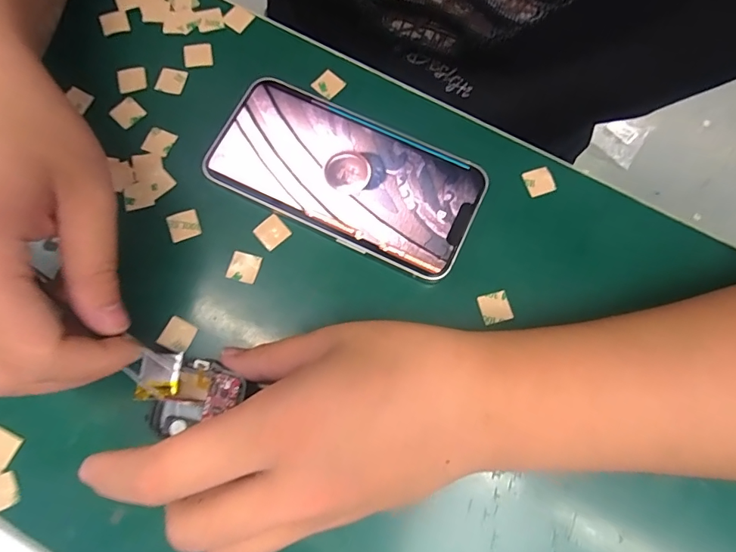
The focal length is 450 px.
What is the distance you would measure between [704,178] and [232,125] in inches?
49.66

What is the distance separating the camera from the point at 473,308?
236 millimetres

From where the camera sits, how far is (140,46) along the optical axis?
27.0cm

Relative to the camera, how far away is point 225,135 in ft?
0.814

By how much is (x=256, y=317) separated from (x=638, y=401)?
17.5 centimetres

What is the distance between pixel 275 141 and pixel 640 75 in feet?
0.610

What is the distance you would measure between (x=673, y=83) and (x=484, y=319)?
14.1cm

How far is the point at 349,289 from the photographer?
241 millimetres

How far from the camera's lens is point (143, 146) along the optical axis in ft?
0.827

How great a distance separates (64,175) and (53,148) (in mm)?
11

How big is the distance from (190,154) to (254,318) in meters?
0.102

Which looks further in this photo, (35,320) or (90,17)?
(90,17)

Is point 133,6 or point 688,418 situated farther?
point 133,6

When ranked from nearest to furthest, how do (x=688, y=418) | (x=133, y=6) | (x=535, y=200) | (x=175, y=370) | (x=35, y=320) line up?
1. (x=35, y=320)
2. (x=688, y=418)
3. (x=175, y=370)
4. (x=535, y=200)
5. (x=133, y=6)

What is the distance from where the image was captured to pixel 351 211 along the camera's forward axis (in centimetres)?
23.7

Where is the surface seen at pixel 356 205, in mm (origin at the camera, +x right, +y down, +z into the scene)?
(-6, -38, 238)

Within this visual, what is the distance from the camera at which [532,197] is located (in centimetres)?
25.2

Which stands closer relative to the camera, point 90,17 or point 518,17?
point 518,17

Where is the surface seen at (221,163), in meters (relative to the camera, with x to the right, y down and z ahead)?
(-0.080, -0.062, 0.244)

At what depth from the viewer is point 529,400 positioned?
17.1 cm

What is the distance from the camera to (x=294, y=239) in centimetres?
24.2

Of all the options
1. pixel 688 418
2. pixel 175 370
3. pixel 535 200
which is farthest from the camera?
pixel 535 200

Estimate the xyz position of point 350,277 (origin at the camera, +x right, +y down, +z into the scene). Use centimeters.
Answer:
(-0.9, 0.1, 24.3)
